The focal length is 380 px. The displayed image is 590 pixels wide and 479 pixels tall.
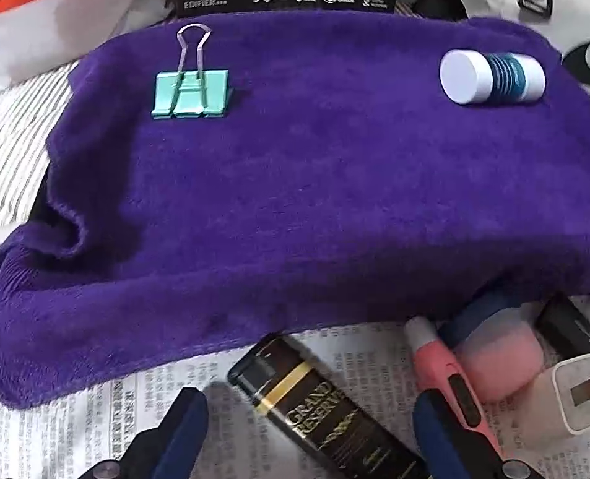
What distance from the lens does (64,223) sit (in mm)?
127

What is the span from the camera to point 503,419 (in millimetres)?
112

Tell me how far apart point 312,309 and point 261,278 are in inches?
0.81

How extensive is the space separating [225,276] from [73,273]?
6.2cm

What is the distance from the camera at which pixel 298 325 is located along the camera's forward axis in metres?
0.12

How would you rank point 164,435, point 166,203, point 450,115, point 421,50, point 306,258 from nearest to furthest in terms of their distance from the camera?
point 164,435
point 306,258
point 166,203
point 450,115
point 421,50

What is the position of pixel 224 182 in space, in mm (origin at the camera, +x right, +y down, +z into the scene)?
(-32, -26, 169)

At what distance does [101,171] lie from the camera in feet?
0.52

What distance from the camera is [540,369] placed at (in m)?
0.11

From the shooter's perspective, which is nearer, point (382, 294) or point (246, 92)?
point (382, 294)

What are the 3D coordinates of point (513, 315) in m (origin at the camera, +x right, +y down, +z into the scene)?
(0.077, 0.025, 0.116)

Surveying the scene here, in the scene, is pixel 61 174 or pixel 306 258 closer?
pixel 306 258

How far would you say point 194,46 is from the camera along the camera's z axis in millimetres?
221

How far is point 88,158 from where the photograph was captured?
6.11 inches

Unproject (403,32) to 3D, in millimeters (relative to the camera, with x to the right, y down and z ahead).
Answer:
(75, -152, 238)

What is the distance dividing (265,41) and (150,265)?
171 millimetres

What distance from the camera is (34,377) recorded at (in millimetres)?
106

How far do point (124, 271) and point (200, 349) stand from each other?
0.05m

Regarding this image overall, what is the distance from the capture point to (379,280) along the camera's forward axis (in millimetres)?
108

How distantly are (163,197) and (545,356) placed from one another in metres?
0.18

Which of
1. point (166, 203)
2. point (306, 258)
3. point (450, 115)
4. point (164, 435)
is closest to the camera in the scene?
point (164, 435)

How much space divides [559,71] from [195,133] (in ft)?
0.88

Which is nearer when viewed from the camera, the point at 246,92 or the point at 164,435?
the point at 164,435
